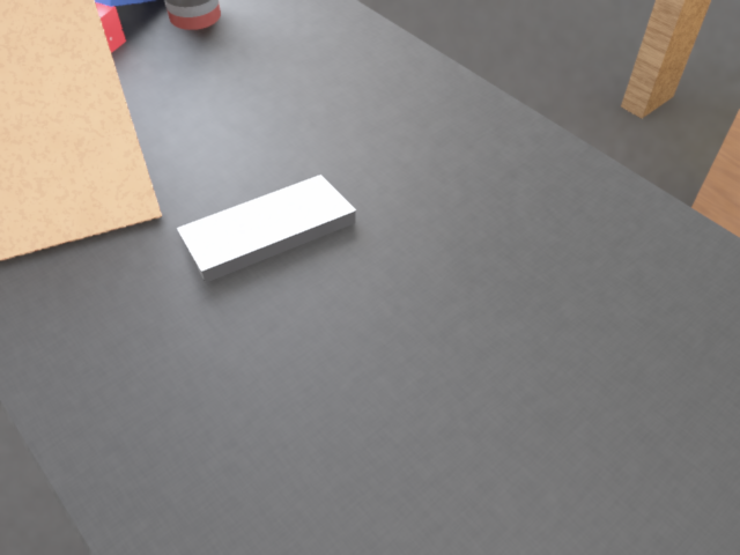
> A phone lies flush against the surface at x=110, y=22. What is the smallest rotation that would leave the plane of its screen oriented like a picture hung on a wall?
0 degrees
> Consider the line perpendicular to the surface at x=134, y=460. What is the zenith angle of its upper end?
0 degrees
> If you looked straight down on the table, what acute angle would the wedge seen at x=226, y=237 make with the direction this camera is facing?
62 degrees
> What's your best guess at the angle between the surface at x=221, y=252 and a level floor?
13 degrees
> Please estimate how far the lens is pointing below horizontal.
51 degrees
